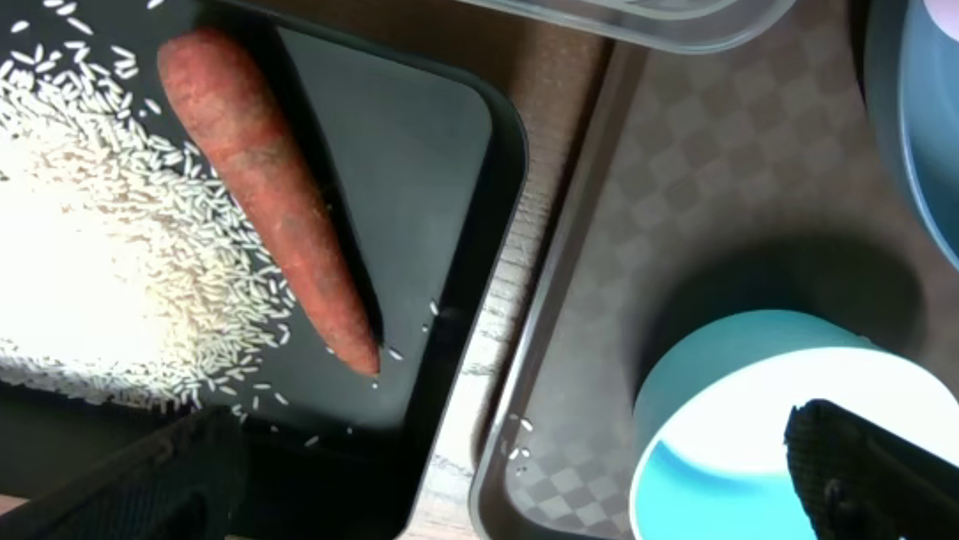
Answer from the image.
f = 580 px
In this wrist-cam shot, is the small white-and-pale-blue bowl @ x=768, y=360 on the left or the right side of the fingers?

Easy: right.

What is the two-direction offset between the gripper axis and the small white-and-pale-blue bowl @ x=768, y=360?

It's 81 mm right and 44 mm down.

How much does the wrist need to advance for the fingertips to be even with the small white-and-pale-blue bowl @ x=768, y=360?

The small white-and-pale-blue bowl @ x=768, y=360 is 73 mm ahead.

